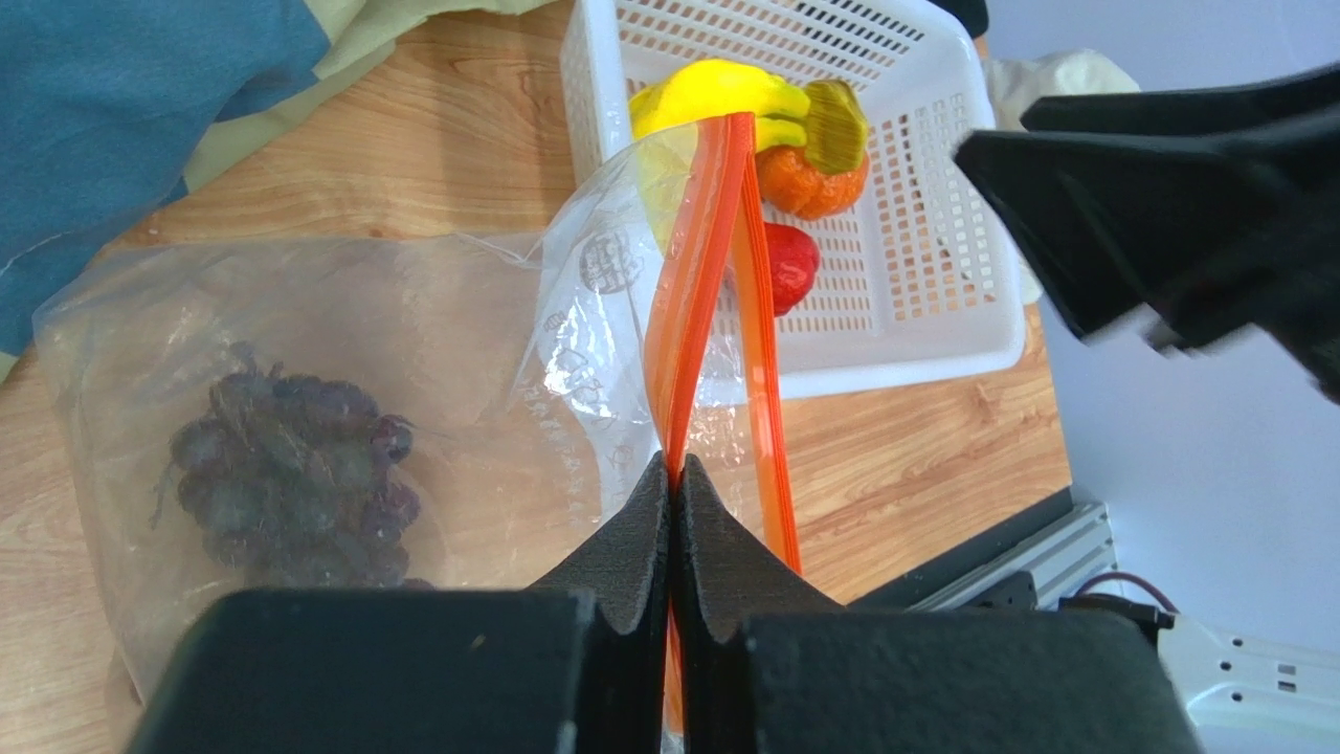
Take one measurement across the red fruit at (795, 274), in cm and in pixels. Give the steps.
Actual size ≈ 4.8 cm
Edges: (790, 228), (798, 302)
Size in pixels = √((798 − 790)² + (302 − 228)²) = 74 px
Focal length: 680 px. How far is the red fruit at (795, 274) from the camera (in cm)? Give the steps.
Depth = focal length × actual size ÷ size in pixels = 680 × 4.8 ÷ 74 = 44.1 cm
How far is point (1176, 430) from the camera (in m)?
0.698
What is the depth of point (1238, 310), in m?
0.200
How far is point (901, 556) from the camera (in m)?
0.550
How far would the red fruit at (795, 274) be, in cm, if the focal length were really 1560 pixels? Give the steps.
Depth = focal length × actual size ÷ size in pixels = 1560 × 4.8 ÷ 74 = 101.2 cm
